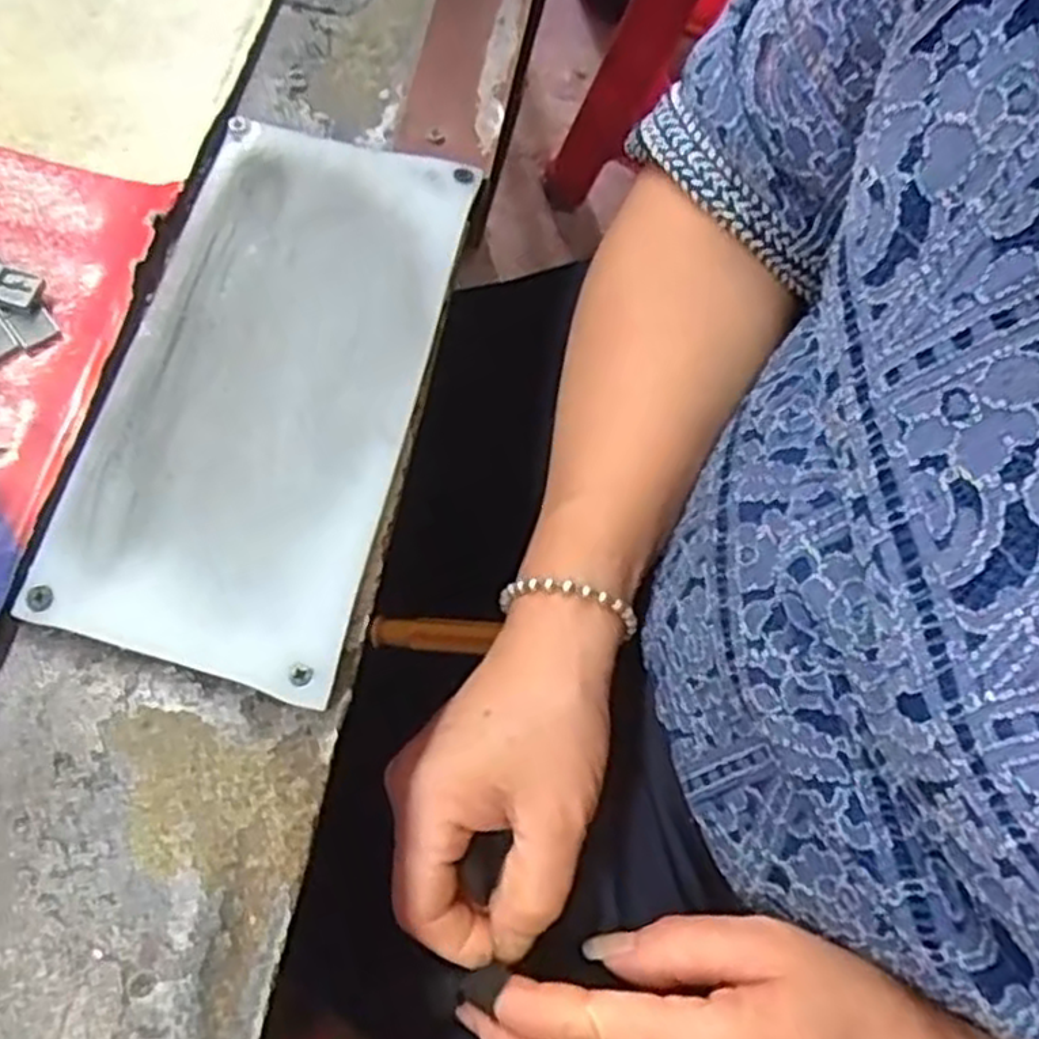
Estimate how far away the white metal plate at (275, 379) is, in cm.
30.4
